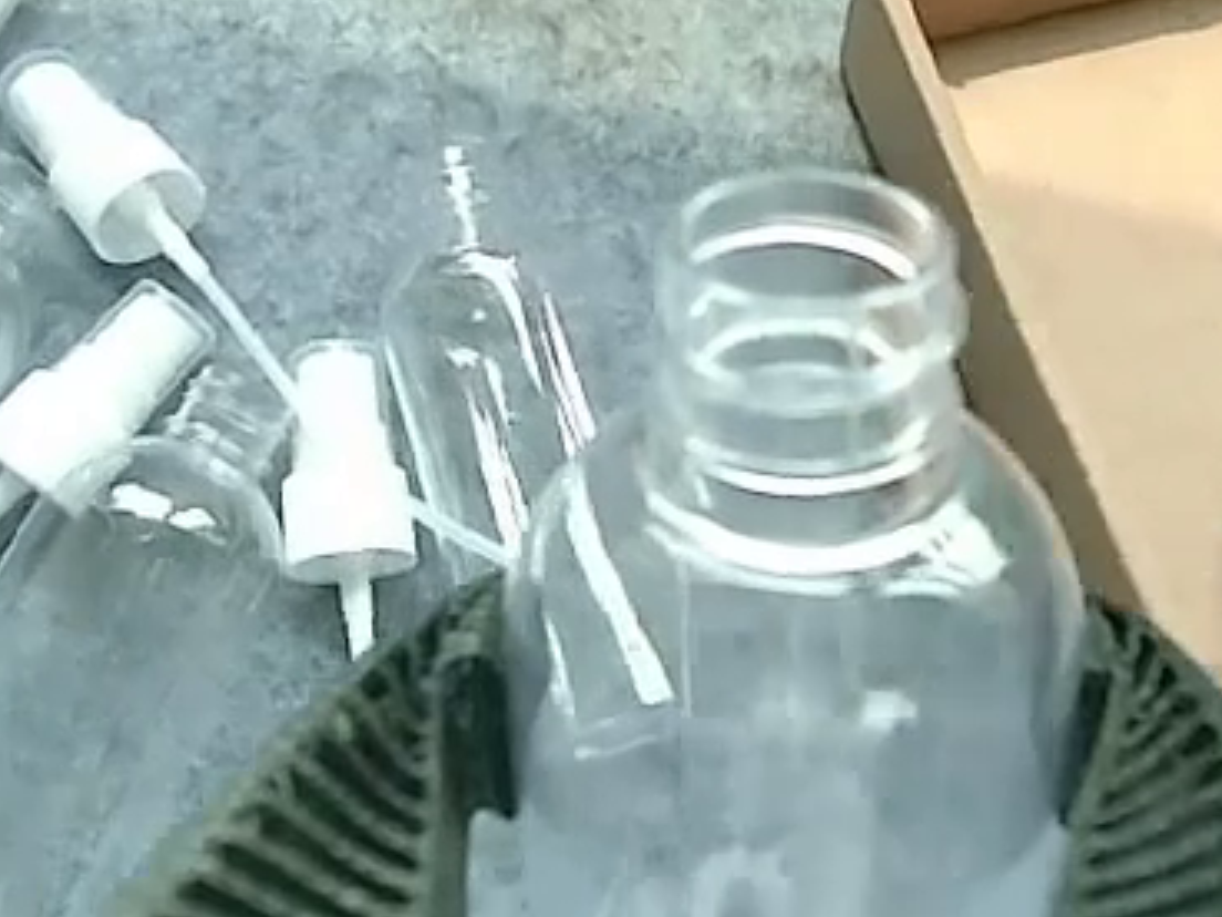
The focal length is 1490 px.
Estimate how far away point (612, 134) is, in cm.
31.7
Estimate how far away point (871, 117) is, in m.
0.318
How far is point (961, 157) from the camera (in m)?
0.279
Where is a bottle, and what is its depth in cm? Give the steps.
Pixel: (795, 626)
Edges: (509, 657), (1080, 657)
Apparent size = 1080 - 509 = 571 px
Real size ≈ 4.4 cm
Distance = focal length · real size / apparent size = 1490 · 4.4 / 571 = 11.5 cm
